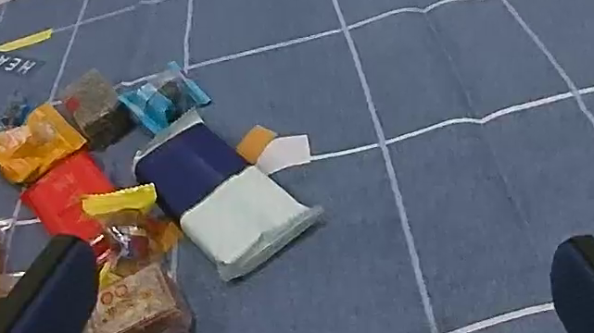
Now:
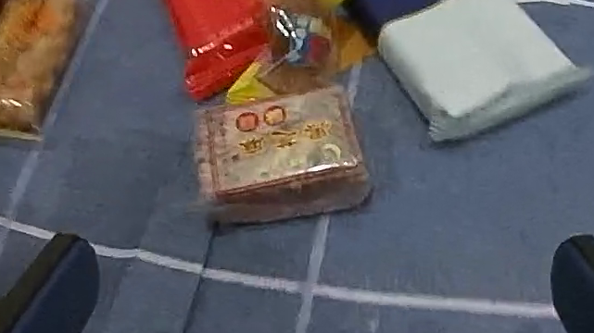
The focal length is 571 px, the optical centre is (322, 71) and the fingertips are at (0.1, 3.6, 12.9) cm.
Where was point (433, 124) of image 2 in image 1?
[219, 272]
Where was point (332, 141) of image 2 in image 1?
[156, 297]
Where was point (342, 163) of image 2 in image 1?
[163, 309]
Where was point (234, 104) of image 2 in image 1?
[100, 288]
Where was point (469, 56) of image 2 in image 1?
[235, 223]
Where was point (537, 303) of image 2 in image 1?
out of view
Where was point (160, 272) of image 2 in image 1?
out of view
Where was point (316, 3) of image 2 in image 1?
[131, 216]
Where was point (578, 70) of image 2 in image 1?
[310, 211]
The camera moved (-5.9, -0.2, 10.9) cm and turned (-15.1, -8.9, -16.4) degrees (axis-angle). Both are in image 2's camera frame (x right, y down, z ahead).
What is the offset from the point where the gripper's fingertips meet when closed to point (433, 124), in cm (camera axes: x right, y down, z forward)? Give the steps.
Same point in image 1: (219, 272)
Lens distortion: too large to triangulate
Depth ≈ 18.2 cm
Right of the camera = (x - centre x) * depth / focal length = (433 - 322) * 18.2 / 571 = 3.5 cm
Down from the camera = (y - centre y) * depth / focal length = (124 - 71) * 18.2 / 571 = 1.7 cm
From the fingertips = (right, down, depth) - fingertips = (3.5, 1.7, 18.2) - (0.1, 3.6, 12.9) = (3.4, -1.9, 5.3) cm
Between the fingers? no
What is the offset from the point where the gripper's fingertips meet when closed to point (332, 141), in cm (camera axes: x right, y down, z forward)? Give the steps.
Same point in image 1: (156, 297)
Lens distortion: too large to triangulate
Depth ≈ 16.7 cm
Right of the camera = (x - centre x) * depth / focal length = (332 - 322) * 16.7 / 571 = 0.3 cm
Down from the camera = (y - centre y) * depth / focal length = (141 - 71) * 16.7 / 571 = 2.0 cm
From the fingertips = (right, down, depth) - fingertips = (0.3, 2.0, 16.7) - (0.1, 3.6, 12.9) = (0.2, -1.6, 3.8) cm
Between the fingers? no
